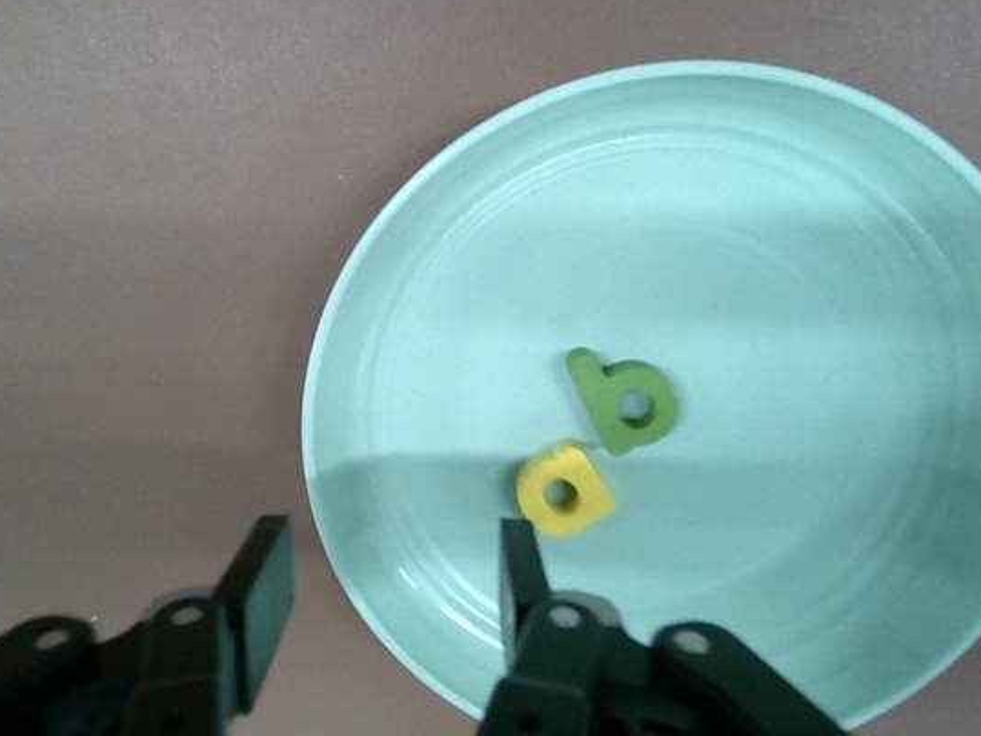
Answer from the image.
How far does the camera sit from the yellow letter at (566, 487)? Use inches. A rough figure will do. Just the number. Answer: 8
how far left or right do the fingers have to go to be in line with the green plate at (805, 190)
Use inches. A rough figure will do. Just the number. Use signs: + is left. Answer: -4
The yellow letter at (566, 487) right of the gripper? Answer: Yes.
What's the distance from the claw tips to the dark green letter at (625, 399)? Use inches. A rough figure will do. Just the number. Answer: 3
